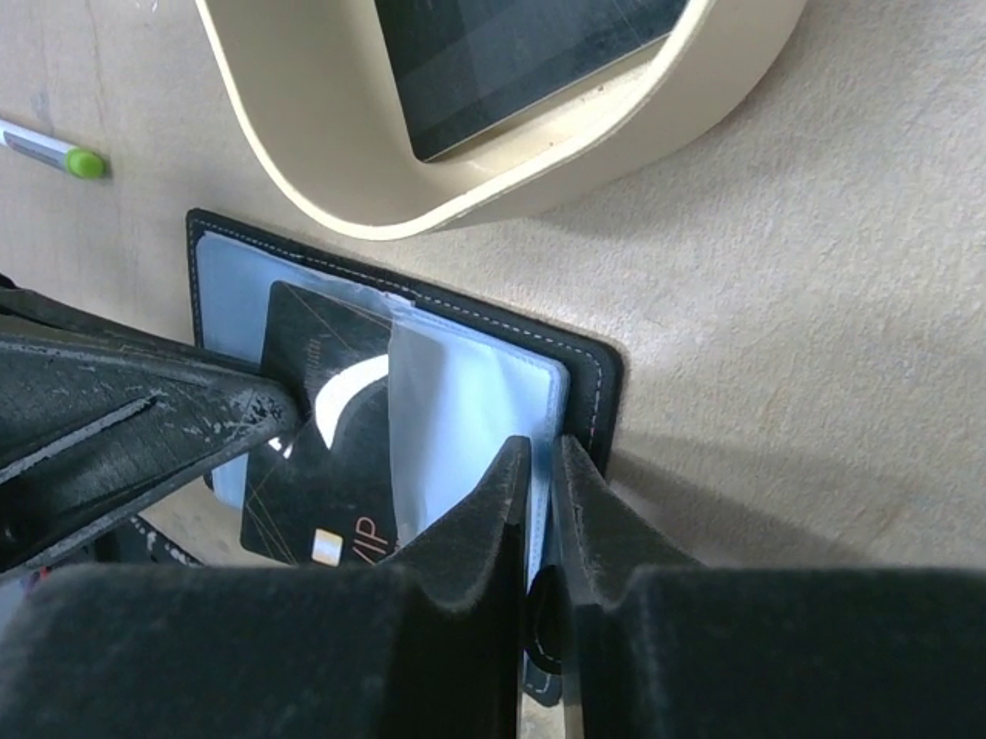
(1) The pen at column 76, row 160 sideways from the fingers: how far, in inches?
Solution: Should be 6.6 in to the left.
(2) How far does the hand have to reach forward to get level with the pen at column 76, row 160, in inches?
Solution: Around 5.0 in to go.
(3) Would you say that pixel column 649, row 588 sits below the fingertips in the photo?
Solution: Yes.
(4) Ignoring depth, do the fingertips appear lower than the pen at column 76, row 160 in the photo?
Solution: Yes.
